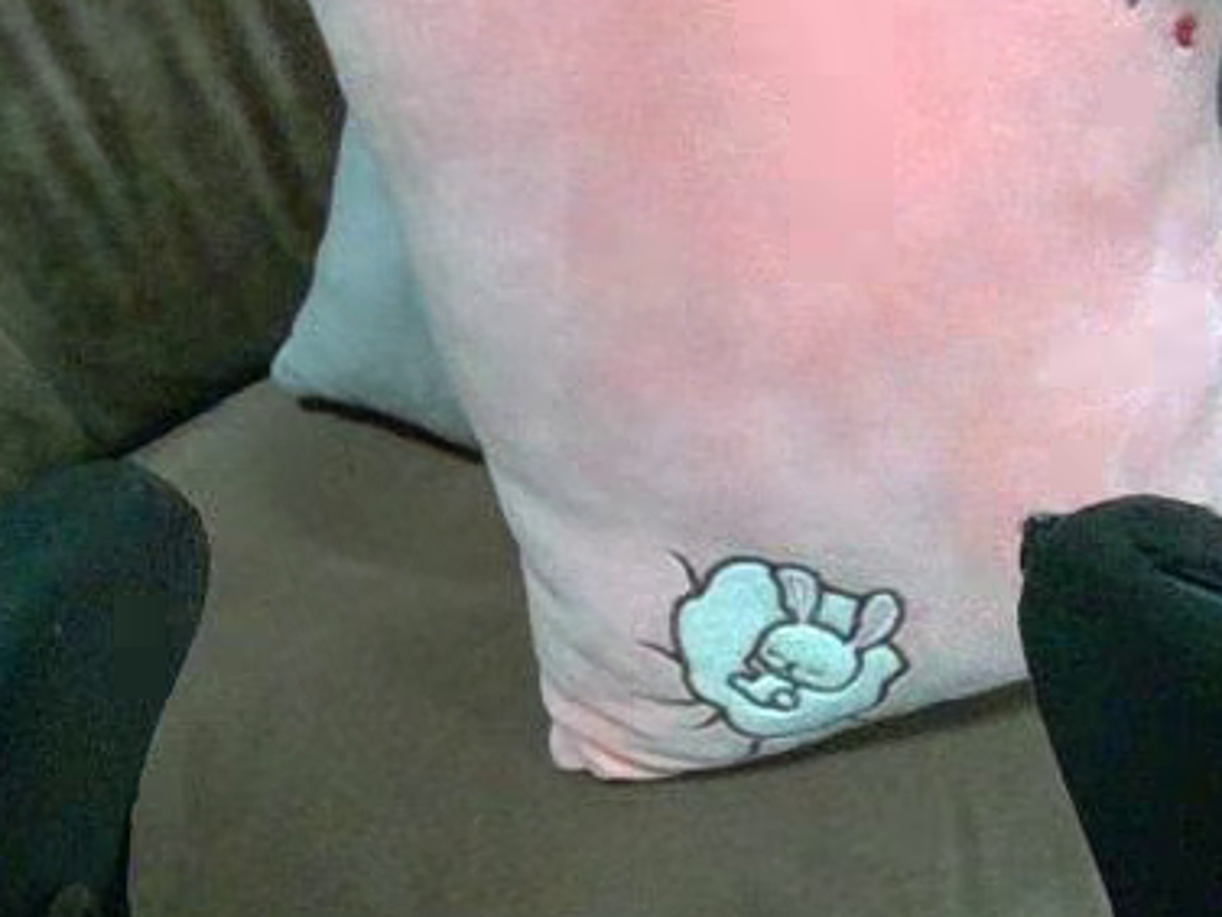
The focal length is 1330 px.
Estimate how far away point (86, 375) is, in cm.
65.4
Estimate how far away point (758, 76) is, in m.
0.350
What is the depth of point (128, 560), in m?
0.087
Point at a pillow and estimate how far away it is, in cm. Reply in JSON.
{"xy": [771, 1], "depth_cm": 34.3}
